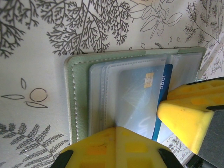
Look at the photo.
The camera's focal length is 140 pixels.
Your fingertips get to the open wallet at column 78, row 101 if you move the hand 0.8in left, 1.2in up and 0.2in back.
